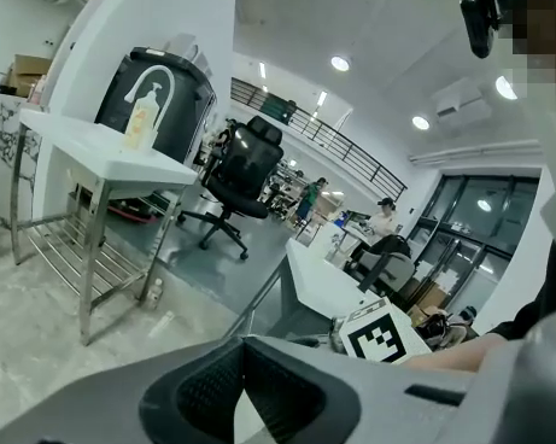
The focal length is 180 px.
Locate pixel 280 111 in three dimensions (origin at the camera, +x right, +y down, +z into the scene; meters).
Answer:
(0.189, -3.692, 5.817)

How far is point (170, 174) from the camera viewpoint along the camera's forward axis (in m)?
0.556

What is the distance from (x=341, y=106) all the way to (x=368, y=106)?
87.4 cm

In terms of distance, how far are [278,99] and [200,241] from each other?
6227 mm

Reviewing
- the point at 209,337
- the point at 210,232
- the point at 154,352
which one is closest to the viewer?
the point at 154,352

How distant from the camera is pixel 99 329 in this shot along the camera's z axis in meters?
0.496

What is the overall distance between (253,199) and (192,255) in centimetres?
73.2

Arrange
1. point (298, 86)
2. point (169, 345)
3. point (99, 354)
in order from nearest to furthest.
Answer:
1. point (99, 354)
2. point (169, 345)
3. point (298, 86)

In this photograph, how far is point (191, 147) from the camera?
4.060ft

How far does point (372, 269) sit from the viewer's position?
702mm

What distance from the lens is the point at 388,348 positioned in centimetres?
15.5

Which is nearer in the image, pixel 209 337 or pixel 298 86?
pixel 209 337

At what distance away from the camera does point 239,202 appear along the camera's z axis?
1.279 metres

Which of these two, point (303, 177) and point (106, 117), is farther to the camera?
point (303, 177)

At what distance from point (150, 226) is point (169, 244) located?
21.0 centimetres

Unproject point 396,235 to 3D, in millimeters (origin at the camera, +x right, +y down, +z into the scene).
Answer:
(1041, 96, 1525)

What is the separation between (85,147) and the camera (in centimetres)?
28.0

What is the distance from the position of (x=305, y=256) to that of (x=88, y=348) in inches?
39.20

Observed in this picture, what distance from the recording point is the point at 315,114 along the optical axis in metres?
5.922

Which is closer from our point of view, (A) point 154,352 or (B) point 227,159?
(A) point 154,352

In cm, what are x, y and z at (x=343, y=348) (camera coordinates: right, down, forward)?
(8.1, 14.0, 18.0)

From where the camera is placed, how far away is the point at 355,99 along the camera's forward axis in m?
5.509

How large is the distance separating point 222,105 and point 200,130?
3.396 meters
